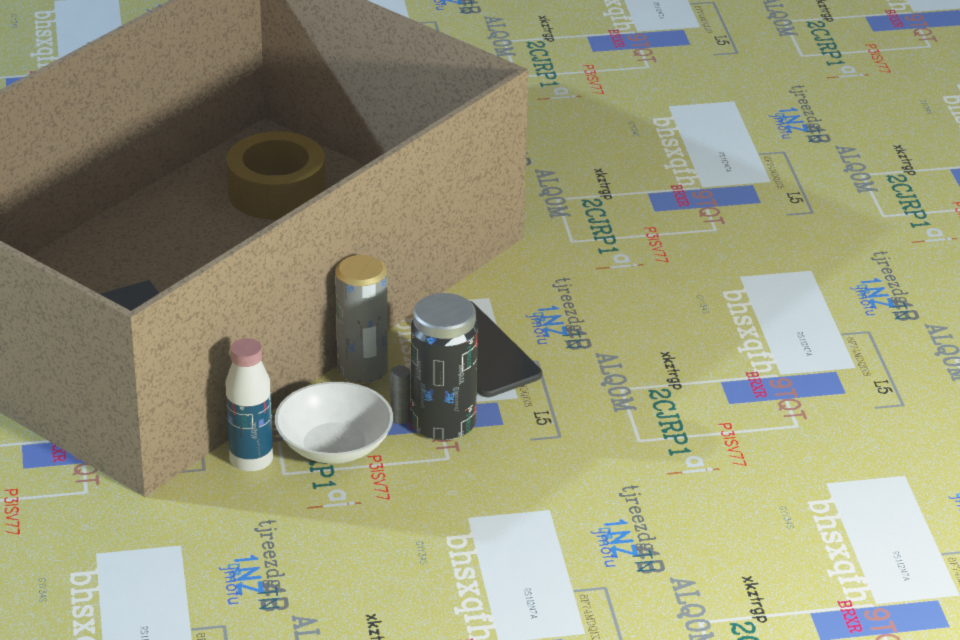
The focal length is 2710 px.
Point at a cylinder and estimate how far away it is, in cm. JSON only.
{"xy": [400, 394], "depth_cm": 276.2}
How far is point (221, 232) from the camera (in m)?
3.06
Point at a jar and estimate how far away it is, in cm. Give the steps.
Location: (444, 366)
Edge pixels: (444, 293), (444, 439)
Apparent span = 439 − 293 = 146 px
True span ≈ 15.2 cm
Distance = focal length × true span ÷ apparent span = 2710 × 15.2 ÷ 146 = 282.1 cm
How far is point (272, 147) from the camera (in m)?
3.13
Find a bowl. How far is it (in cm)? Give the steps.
Location: (334, 421)
Edge pixels: (275, 423), (391, 423)
Apparent span = 391 − 275 = 116 px
True span ≈ 11.7 cm
Distance = focal length × true span ÷ apparent span = 2710 × 11.7 ÷ 116 = 273.3 cm
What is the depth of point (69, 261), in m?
3.01
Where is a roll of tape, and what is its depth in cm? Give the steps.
Location: (274, 159)
Edge pixels: (227, 176), (324, 176)
Apparent span = 324 − 227 = 97 px
True span ≈ 11.0 cm
Distance = focal length × true span ÷ apparent span = 2710 × 11.0 ÷ 97 = 307.3 cm
